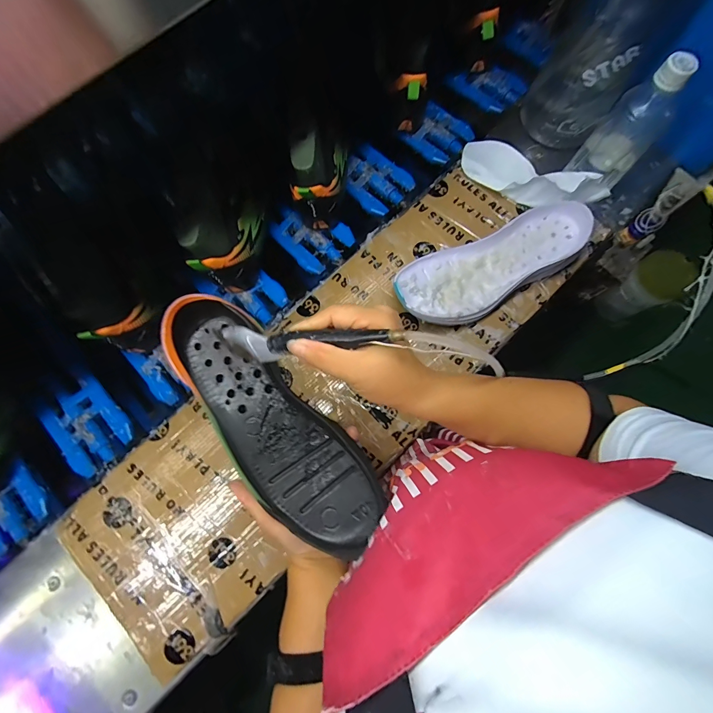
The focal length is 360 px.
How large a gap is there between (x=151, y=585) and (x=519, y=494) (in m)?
0.42

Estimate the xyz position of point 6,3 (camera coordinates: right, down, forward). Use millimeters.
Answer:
(-375, -378, 383)

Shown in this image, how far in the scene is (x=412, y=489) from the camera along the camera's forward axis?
0.28 meters

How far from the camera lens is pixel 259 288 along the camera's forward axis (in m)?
0.54

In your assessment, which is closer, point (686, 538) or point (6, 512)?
point (686, 538)

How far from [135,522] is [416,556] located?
0.37m

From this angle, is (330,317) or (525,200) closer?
(330,317)

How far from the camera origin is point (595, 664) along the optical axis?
0.494ft

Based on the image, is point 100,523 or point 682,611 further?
point 100,523

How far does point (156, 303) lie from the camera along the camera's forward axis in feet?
1.62

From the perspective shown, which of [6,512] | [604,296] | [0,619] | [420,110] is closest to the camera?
[0,619]

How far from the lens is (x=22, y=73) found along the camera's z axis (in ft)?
1.34

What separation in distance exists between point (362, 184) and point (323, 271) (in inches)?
6.59

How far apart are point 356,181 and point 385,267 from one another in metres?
0.19

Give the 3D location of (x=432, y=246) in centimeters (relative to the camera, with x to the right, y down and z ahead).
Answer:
(10.9, -15.8, 51.1)

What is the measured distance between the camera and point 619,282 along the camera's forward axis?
22.92 inches

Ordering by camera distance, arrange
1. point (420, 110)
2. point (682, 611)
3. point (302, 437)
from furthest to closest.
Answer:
point (420, 110) → point (302, 437) → point (682, 611)

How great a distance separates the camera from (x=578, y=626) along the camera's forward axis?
0.529 feet

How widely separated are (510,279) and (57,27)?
62.1cm

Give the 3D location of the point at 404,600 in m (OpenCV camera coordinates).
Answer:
(0.028, 0.144, 0.211)

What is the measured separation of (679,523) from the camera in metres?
0.17

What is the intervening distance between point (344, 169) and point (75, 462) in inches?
22.18

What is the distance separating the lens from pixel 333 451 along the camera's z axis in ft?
1.12
